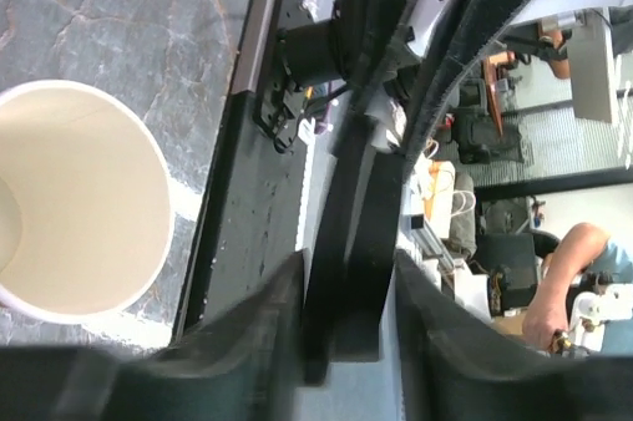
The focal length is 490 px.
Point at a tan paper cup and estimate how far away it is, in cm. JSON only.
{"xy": [62, 219], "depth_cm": 23.2}
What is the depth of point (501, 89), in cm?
397.2
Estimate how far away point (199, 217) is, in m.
0.377
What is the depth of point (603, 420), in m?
0.041
